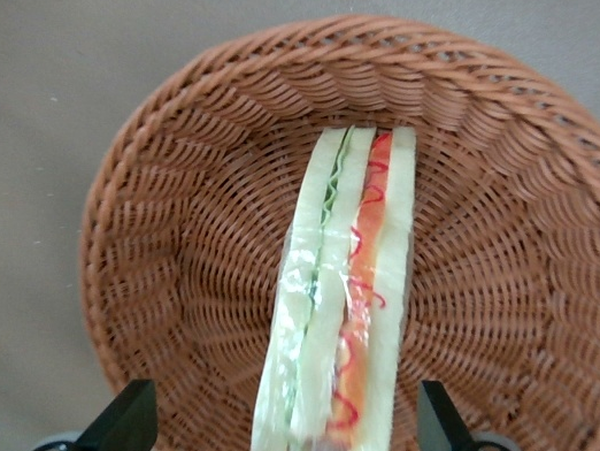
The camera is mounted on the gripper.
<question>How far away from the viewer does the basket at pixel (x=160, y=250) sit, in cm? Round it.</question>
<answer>27</answer>
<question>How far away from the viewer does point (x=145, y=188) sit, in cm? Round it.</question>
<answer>24</answer>
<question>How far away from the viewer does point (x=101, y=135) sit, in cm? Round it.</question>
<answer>28</answer>
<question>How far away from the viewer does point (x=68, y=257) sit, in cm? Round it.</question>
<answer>31</answer>
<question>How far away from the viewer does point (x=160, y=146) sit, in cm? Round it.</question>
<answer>22</answer>
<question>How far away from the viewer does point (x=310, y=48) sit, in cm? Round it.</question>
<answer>19</answer>
